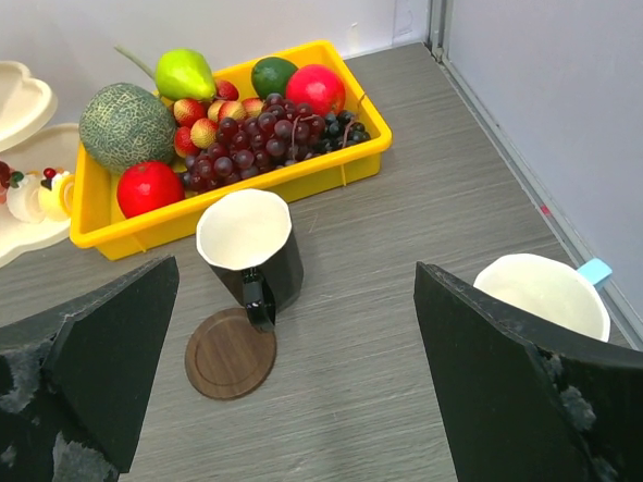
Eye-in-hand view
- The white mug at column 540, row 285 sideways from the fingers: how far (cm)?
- That's 17 centimeters to the right.
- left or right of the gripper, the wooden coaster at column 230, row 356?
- My answer: left.
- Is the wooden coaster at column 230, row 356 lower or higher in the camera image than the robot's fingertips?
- The wooden coaster at column 230, row 356 is lower in the camera image.
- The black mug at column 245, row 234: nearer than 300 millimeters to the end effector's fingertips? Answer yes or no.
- Yes
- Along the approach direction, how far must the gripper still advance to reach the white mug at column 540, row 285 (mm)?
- The white mug at column 540, row 285: 77 millimeters.
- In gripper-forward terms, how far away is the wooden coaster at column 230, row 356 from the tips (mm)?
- 77 millimeters or so.
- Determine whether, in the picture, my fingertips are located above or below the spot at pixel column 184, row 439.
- The fingertips appear above the spot at pixel column 184, row 439 in the picture.
